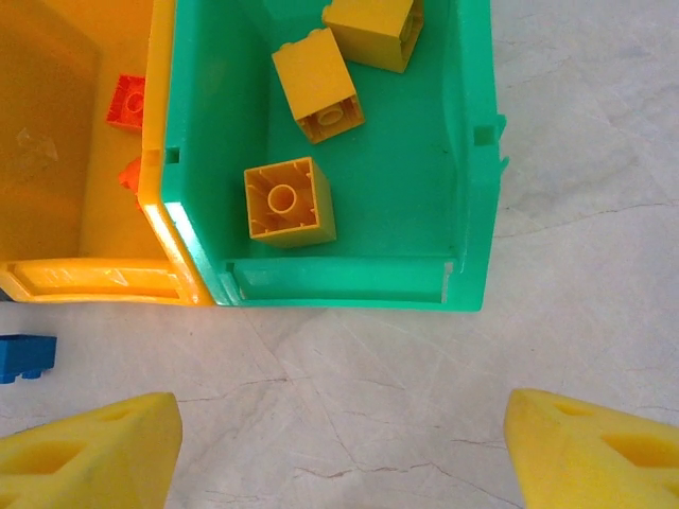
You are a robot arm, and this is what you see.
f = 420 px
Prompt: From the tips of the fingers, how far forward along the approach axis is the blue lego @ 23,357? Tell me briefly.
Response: 0.119m or so.

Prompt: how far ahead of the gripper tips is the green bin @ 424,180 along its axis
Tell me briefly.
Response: The green bin @ 424,180: 0.139m.

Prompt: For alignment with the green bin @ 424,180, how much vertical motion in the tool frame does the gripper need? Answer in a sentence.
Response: Offset is 0.013m up.

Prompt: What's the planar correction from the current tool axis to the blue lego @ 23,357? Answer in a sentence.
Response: You'd move 0.181m left and 0.086m down.

